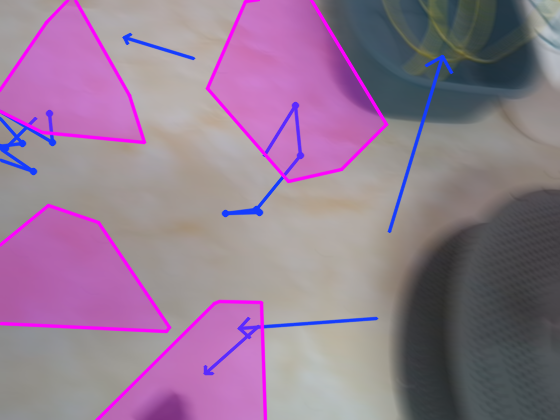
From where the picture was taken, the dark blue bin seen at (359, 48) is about 27.7 cm away.
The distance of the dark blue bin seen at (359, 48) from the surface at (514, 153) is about 18.4 cm.
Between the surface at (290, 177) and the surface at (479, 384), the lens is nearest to the surface at (479, 384).
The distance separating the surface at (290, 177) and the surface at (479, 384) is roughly 16.4 cm.
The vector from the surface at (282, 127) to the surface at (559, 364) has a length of 22.1 cm.
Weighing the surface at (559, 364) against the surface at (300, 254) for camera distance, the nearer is the surface at (559, 364).
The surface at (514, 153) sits 35.7 cm from the camera.
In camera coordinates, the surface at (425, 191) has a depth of 32.1 cm.
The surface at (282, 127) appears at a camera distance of 31.2 cm.
